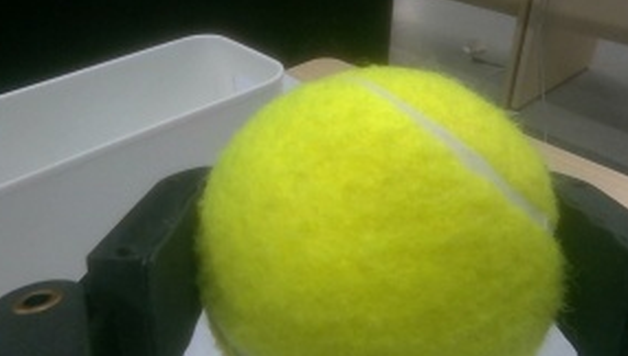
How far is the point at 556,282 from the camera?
0.079 metres

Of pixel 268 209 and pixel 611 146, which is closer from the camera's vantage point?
pixel 268 209

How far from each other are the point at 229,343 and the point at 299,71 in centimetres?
49.2

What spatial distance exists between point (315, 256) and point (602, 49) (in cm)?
249.5

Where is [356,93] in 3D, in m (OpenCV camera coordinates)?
(0.007, -0.014, 0.076)

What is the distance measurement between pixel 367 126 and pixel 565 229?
0.139 feet

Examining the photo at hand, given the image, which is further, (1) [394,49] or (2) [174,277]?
(1) [394,49]

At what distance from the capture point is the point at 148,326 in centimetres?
6.6

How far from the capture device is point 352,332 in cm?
7.0

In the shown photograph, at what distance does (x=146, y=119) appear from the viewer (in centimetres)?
32.4

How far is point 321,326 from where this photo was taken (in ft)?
0.231

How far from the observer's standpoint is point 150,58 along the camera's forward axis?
1.021ft

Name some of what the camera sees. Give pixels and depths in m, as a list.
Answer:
- fuzzy yellow-green tennis ball [376, 247]: 0.068 m
- long white plastic bin [27, 176]: 0.205 m

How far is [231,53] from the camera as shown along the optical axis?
0.321 m

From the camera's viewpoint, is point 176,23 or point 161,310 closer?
point 161,310

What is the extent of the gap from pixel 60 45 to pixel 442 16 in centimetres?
201.8

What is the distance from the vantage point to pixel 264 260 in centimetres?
7.2

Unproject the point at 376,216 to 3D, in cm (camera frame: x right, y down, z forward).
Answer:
(0.9, 0.5, 6.9)
